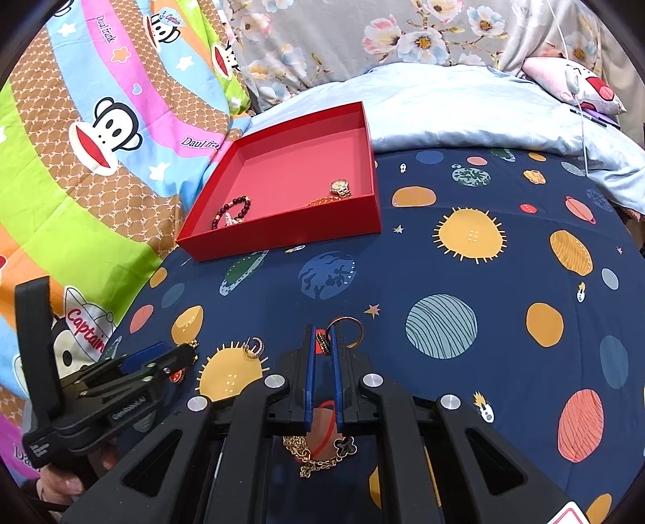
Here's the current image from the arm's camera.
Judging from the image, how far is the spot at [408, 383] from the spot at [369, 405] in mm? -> 76
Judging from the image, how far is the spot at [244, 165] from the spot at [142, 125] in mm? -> 337
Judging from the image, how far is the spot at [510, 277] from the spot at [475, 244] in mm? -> 45
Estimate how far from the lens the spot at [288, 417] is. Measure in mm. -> 68
